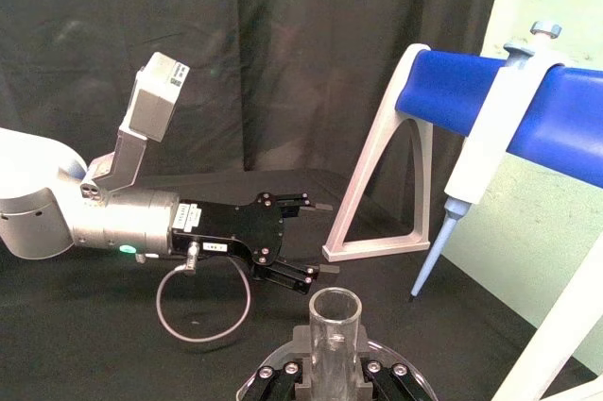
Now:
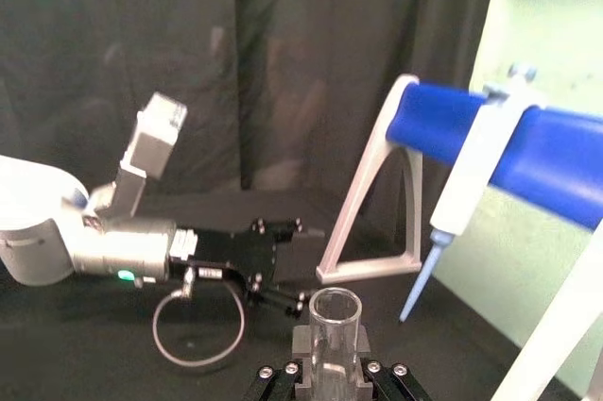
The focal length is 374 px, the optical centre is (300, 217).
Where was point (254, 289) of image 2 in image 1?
[261, 263]
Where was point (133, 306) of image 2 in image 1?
[136, 282]
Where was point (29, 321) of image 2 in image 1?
[30, 299]
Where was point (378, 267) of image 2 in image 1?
[386, 246]
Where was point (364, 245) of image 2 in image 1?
[370, 225]
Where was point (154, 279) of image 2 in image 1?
[157, 254]
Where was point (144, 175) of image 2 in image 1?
[144, 138]
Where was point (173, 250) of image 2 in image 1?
[176, 223]
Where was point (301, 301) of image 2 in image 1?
[309, 275]
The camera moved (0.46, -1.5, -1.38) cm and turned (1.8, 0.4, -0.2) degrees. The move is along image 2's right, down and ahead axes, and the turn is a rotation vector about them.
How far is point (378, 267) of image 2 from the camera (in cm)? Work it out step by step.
Same point in image 1: (386, 246)
Lens distortion: small
Corrected for the turn = (386, 246) rotated by (-1.8, -0.4, 0.2) degrees = (383, 258)
Shift in y = 258 − 267 = -9 px, too small to triangulate
Estimated depth ≈ 55.5 cm
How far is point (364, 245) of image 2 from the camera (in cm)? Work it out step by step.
Same point in image 1: (370, 225)
Lens distortion: small
Corrected for the turn = (370, 225) rotated by (-1.8, -0.4, 0.2) degrees = (367, 237)
Shift in y = 237 − 245 = -8 px, too small to triangulate
Estimated depth ≈ 62.8 cm
